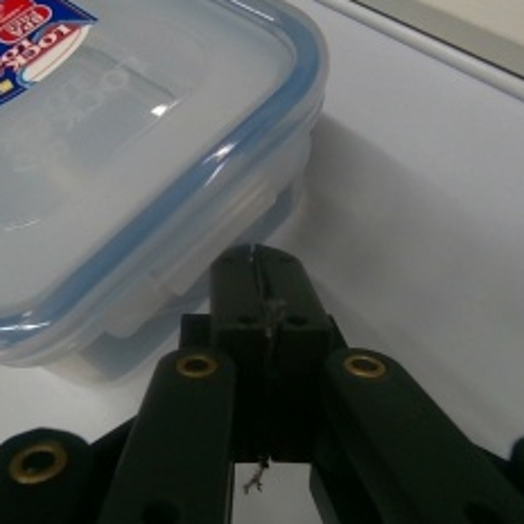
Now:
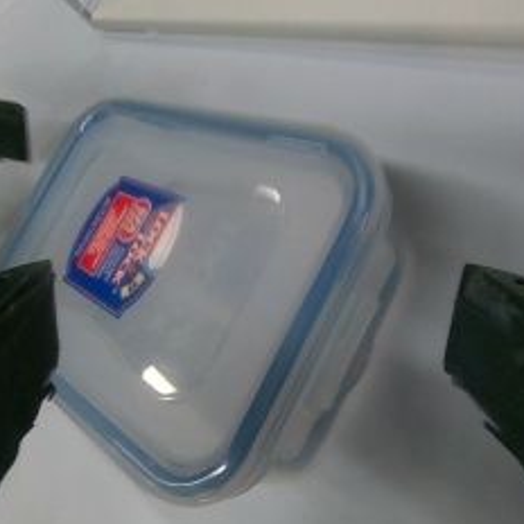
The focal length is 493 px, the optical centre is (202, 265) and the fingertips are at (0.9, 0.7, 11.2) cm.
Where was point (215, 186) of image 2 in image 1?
[138, 17]
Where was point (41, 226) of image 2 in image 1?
out of view
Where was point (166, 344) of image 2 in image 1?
[11, 164]
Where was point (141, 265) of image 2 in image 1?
[13, 72]
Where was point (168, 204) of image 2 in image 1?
[73, 20]
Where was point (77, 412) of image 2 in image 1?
out of view
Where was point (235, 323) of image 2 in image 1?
[108, 163]
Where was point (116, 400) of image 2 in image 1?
out of view
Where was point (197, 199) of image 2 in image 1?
[111, 25]
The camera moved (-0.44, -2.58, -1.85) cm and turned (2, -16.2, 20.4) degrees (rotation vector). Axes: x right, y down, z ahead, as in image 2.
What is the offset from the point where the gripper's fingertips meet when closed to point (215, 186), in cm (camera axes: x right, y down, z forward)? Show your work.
Match in image 1: (138, 17)
Lens distortion: small
With the camera's turn undone = (138, 17) rotated by (-2, 16.2, -20.4) degrees = (198, 55)
Shift in y = 55 − 186 = -131 px
Pixels from centre = 55 − 265 = -210 px
Depth = (focal length × move down − pixels from centre × move ahead) / shift = (493 × (-2.58) − (-210) × (-1.85)) / (-131) = (-1271.94 − 388.5) / (-131) = -1660.44 / (-131) = 12.7 cm
Right of the camera = (x − centre x) × depth / focal length = (215 − 202) × 12.7 / 493 = 0.3 cm
Down from the camera = (y − centre y) × depth / focal length = (186 − 265) × 12.7 / 493 = -2.0 cm
Offset = (right, down, depth) − fingertips = (0.3, -2.0, 12.7) − (0.9, 0.7, 11.2) = (-0.6, -2.7, 1.5) cm
Between the fingers? no
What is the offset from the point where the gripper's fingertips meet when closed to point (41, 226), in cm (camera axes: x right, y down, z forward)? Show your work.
Match in image 1: out of view, so can't triangulate
Depth ≈ 16.8 cm
Right of the camera = (x − centre x) × depth / focal length = (41 − 202) × 16.8 / 493 = -5.5 cm
Down from the camera = (y − centre y) × depth / focal length = (226 − 265) × 16.8 / 493 = -1.3 cm
Offset = (right, down, depth) − fingertips = (-5.5, -1.3, 16.8) − (0.9, 0.7, 11.2) = (-6.4, -2.0, 5.6) cm
Between the fingers? no
